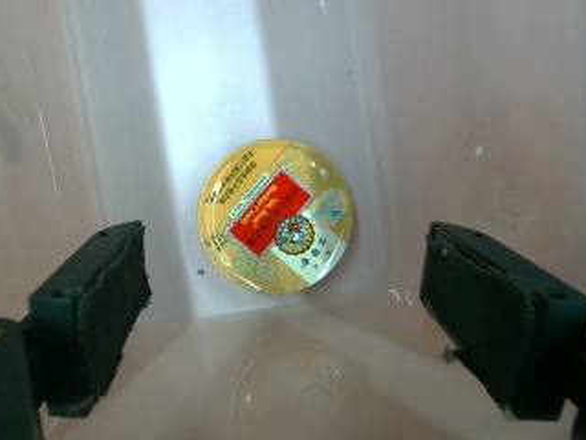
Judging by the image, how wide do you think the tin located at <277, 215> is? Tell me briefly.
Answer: For the tin located at <277, 215>, the width is 6.8 cm.
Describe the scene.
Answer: A wrist camera looks down into a pale, translucent plastic bin. A small gold candy tin with a red label lies at the bottom, and two black gripper fingers reach in from the left and right edges.
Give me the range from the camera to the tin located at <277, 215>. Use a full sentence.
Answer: The distance from the camera to the tin located at <277, 215> comes out to 17.7 cm.
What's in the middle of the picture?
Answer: A tin of herbal candy
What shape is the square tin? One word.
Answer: Round
